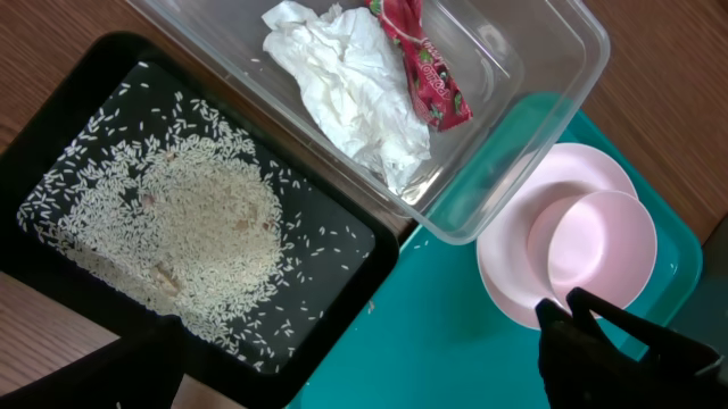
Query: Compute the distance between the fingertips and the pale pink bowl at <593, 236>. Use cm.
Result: 37.6 centimetres.
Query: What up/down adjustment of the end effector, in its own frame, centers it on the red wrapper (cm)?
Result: 1.1 centimetres up.
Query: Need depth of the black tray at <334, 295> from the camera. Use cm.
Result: 34.2 centimetres.
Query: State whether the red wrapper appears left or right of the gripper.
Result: Right.
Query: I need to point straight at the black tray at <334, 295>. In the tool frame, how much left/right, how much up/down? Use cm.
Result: 2.8 centimetres left / 15.3 centimetres down.
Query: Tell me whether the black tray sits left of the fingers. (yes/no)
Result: Yes.
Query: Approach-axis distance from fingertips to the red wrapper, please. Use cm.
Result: 22.0 centimetres.
